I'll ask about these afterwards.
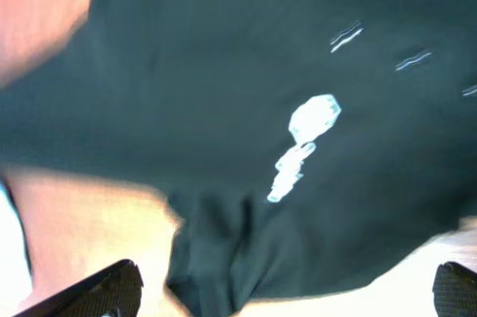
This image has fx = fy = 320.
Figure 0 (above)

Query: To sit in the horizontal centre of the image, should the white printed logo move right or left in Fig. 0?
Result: Left
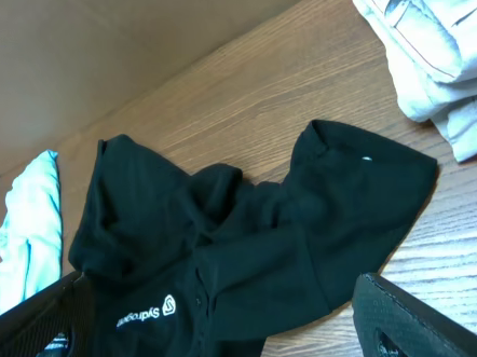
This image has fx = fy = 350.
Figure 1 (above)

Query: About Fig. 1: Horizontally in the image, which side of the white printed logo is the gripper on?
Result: Right
